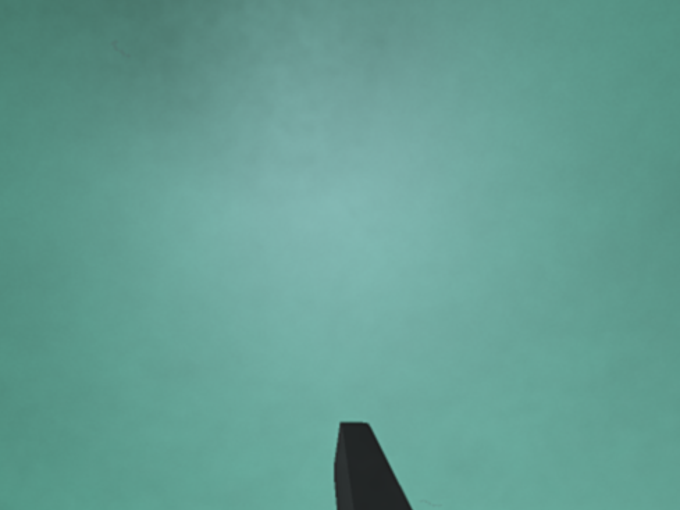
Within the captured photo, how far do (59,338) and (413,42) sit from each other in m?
0.120

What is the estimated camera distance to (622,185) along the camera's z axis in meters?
0.200

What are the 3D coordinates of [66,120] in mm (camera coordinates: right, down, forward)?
(-61, -30, 169)

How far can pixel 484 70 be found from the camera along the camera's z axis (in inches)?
6.91

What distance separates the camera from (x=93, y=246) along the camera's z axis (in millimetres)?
190

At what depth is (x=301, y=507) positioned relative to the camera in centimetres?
26.4

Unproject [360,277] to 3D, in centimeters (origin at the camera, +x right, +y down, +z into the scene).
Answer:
(0.5, 0.6, 20.7)

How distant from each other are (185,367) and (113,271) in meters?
0.039

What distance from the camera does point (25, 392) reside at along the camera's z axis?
0.217m

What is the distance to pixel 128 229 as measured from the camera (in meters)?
0.189

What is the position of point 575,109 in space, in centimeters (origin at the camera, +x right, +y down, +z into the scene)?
(5.3, -3.3, 18.5)

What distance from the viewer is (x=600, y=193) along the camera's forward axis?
20.0cm

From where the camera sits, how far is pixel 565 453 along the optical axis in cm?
26.2

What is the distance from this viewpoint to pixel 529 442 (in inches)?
10.08
